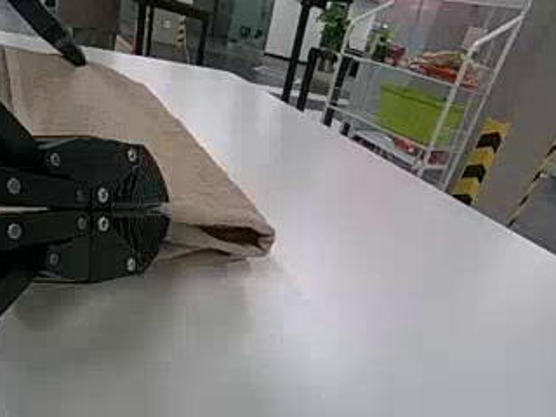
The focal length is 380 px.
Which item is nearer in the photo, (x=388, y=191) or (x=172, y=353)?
(x=172, y=353)

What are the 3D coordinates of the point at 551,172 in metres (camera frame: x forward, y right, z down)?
(5.671, 4.295, -0.559)

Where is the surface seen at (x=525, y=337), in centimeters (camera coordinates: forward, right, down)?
(24.9, 17.0, 8.9)

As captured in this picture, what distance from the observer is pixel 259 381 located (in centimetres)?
17.3

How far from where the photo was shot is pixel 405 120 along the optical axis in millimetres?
1670

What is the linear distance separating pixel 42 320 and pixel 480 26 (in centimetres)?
251.3

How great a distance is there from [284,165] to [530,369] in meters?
0.31

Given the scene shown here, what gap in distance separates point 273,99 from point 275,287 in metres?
0.65

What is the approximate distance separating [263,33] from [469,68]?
9.45 meters

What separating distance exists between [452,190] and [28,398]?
234.7 centimetres

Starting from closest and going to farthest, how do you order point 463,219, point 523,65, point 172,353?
point 172,353, point 463,219, point 523,65

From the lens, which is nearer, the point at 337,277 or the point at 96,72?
the point at 337,277

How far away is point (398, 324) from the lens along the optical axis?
233 millimetres

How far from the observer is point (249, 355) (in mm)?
186

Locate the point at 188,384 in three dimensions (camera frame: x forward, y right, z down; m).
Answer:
(0.164, -0.038, 0.076)

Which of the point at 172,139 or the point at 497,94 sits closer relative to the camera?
the point at 172,139

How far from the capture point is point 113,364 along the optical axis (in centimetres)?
16.6

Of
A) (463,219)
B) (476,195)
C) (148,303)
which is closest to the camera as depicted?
(148,303)

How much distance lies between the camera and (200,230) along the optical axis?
0.23 m

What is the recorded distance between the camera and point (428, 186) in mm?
516

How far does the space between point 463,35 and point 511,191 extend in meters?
1.06

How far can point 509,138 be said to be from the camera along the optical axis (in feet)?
6.95

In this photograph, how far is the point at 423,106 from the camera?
157.6cm
